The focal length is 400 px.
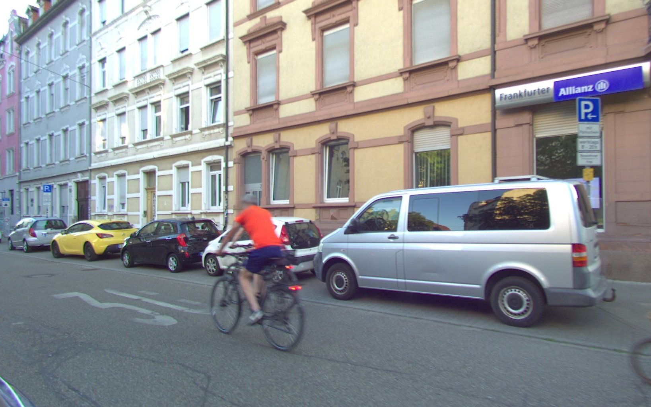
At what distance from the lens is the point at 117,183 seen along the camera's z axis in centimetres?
2283

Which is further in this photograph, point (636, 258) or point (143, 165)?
point (143, 165)

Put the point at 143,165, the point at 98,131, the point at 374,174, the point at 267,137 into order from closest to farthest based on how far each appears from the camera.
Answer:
the point at 374,174 < the point at 267,137 < the point at 143,165 < the point at 98,131

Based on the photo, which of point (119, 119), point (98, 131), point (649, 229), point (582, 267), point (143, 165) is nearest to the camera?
point (582, 267)

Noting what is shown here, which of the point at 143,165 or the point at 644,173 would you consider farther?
the point at 143,165

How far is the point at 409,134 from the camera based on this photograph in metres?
11.4

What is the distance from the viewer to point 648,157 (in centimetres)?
790

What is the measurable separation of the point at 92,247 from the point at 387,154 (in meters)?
10.6

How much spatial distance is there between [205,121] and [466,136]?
1175 cm

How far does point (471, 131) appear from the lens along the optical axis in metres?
10.3

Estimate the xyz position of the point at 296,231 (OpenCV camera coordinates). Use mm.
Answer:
(-327, 307, 4485)

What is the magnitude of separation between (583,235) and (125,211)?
72.6ft

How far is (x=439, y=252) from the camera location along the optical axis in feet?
19.3

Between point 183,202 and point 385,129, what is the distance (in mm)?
11605

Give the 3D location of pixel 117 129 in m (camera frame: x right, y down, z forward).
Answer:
(-11.86, -4.09, 22.89)

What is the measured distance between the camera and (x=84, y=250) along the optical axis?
47.4ft

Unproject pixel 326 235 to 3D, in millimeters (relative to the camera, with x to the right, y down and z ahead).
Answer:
(13, 592, 7470)

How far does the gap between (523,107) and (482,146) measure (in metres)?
1.28

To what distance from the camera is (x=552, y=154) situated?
14.7 meters

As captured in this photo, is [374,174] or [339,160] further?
[339,160]

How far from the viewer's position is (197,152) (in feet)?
58.4

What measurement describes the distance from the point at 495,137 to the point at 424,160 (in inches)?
163

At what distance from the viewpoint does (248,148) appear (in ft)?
51.5
